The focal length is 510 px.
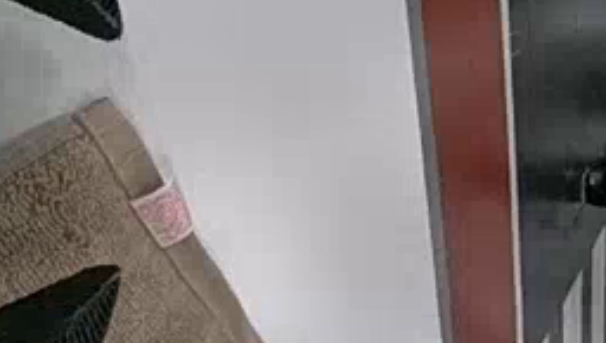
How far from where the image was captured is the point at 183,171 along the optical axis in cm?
23.3

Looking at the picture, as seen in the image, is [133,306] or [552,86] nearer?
[133,306]

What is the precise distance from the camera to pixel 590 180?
4.386 m

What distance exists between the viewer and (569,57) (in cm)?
360.9

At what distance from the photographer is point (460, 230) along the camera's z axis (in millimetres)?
2414

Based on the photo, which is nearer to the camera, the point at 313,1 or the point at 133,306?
the point at 133,306

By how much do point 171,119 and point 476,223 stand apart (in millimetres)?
2525

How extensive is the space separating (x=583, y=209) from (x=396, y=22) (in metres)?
4.537

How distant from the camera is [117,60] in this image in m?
0.204

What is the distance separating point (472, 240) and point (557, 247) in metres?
1.575

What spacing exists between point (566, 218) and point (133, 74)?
419.5 cm

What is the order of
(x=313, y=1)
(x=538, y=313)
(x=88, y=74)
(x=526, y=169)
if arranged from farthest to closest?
(x=538, y=313) → (x=526, y=169) → (x=313, y=1) → (x=88, y=74)

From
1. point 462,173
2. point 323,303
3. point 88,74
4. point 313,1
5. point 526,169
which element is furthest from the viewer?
point 526,169

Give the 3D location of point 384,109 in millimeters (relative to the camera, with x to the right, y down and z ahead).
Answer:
(57, -43, 354)

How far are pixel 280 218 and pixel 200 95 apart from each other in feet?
0.282

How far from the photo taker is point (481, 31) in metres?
2.420

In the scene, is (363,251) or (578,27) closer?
(363,251)

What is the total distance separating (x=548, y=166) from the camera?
340.7cm

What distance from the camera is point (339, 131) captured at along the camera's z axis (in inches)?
12.54

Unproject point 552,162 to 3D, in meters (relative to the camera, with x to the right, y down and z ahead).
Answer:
(1.714, -0.066, 3.460)

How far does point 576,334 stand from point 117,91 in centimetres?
496.5

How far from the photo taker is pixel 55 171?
18.9 centimetres

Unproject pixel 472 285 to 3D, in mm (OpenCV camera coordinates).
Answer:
(850, 569, 2567)
